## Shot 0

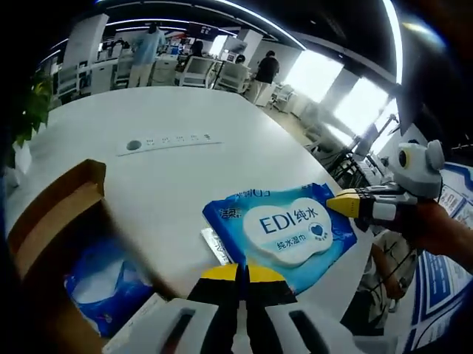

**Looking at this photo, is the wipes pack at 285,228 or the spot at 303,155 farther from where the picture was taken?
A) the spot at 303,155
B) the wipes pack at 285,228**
A)

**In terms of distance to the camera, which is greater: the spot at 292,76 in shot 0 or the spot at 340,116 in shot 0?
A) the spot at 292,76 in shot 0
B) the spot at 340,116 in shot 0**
A)

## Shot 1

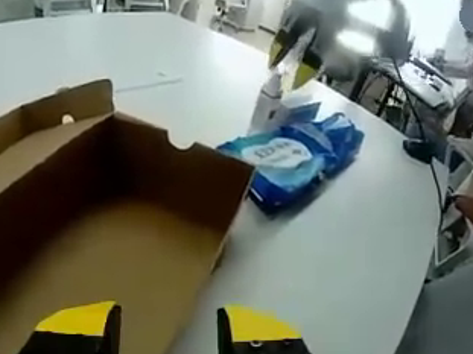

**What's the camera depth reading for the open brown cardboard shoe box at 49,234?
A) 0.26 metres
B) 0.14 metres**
A)

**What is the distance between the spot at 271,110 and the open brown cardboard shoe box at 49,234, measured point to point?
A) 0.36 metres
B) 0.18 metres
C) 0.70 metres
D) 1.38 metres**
A)

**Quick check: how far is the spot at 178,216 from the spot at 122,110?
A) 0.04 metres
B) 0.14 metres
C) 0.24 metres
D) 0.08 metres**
C)

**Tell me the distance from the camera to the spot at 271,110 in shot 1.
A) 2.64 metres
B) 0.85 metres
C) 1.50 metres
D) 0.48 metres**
D)

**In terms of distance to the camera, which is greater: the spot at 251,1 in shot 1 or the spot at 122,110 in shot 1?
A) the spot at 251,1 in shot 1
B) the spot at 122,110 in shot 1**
A)

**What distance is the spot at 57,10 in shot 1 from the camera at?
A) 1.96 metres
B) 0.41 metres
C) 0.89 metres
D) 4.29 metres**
A)

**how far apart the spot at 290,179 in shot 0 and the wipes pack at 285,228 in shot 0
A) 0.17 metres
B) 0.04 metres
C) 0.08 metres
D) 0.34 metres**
D)

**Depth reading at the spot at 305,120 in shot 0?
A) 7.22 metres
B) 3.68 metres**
B)

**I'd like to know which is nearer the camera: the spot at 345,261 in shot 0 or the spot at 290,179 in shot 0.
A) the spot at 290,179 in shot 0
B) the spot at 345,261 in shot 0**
B)

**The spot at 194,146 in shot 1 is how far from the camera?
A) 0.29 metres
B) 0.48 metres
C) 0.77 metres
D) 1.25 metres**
A)

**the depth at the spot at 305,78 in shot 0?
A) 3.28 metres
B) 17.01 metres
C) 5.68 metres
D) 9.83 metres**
A)

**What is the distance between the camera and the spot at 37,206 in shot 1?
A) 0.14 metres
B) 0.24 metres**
B)

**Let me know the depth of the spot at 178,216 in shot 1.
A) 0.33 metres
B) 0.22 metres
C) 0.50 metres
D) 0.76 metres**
A)

